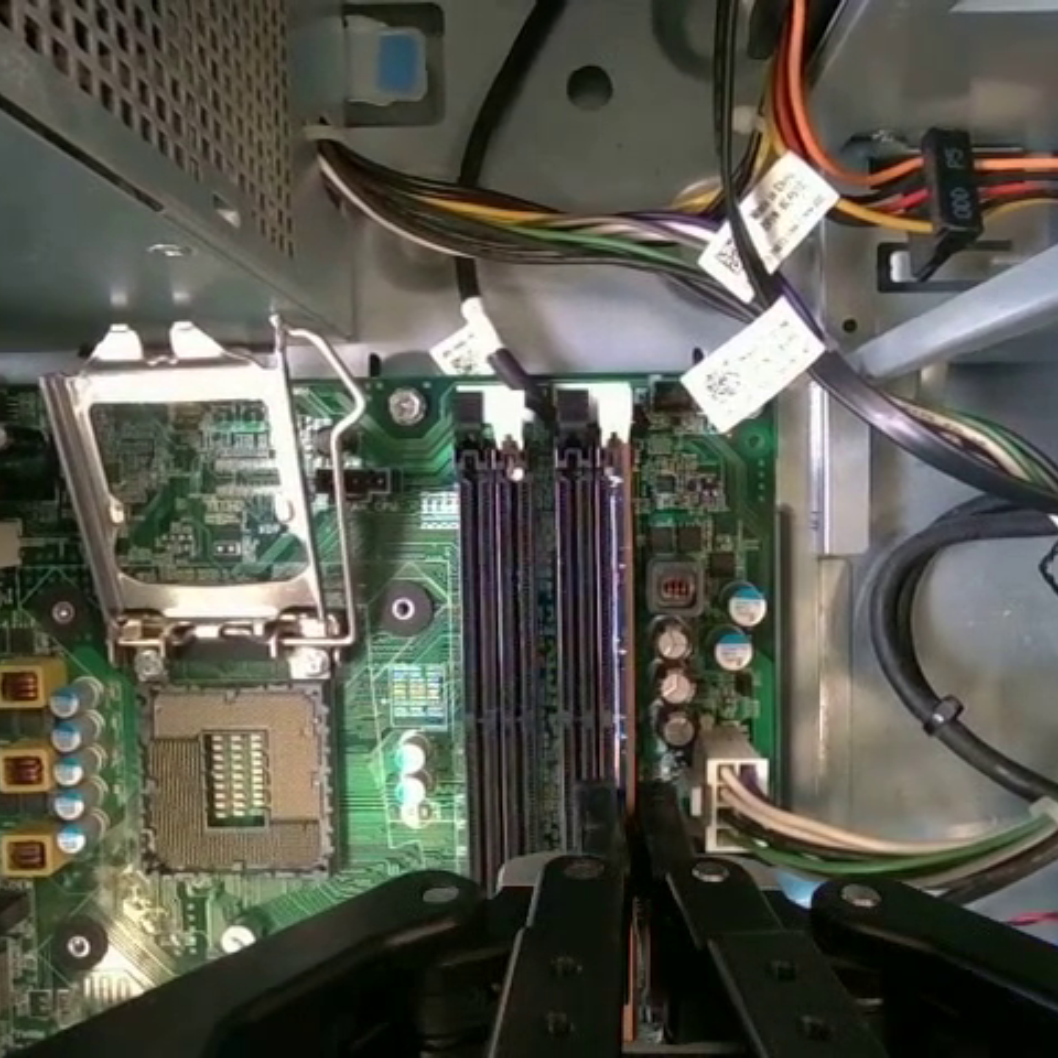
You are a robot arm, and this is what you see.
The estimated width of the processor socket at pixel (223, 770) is 3.9 cm.
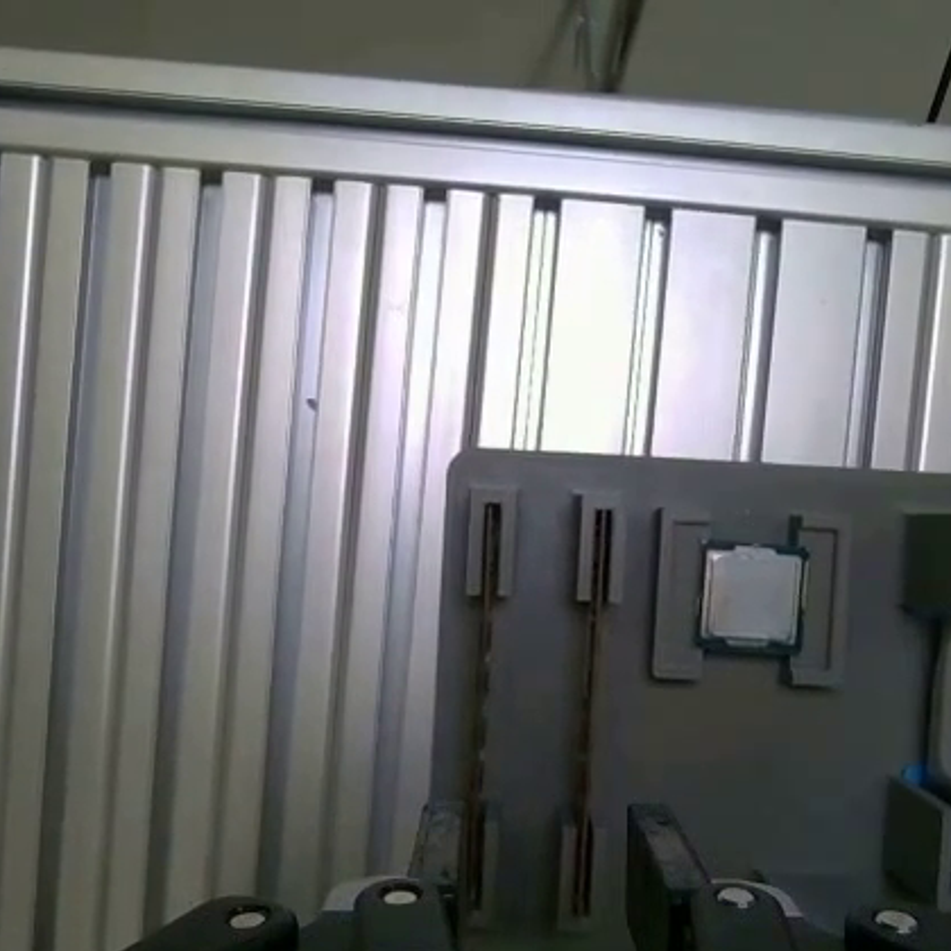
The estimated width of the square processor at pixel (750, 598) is 3.3 cm.
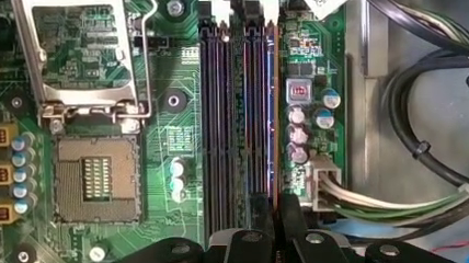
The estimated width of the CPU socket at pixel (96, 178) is 3.9 cm.
